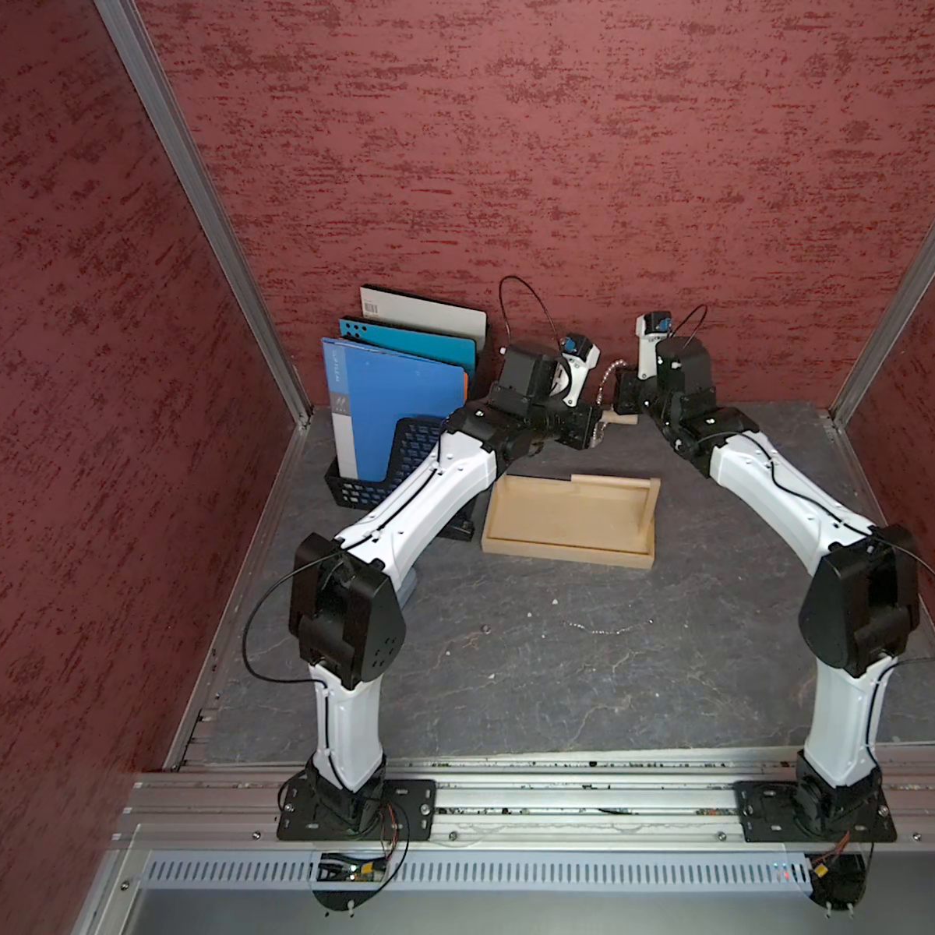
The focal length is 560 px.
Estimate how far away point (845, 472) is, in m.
1.164
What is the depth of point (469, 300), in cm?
104.2
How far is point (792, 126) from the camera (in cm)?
82.4
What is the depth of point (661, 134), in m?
0.827
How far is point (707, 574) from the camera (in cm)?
98.4
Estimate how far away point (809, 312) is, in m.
1.078
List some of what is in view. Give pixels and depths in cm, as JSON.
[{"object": "white grey folder", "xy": [379, 305], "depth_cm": 101.1}, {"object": "aluminium front rail", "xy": [507, 822], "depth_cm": 74.7}]
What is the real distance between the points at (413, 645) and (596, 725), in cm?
30.9
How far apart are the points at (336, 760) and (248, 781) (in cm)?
27.9
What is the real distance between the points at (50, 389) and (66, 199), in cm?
22.4
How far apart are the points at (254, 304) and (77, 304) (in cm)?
38.0
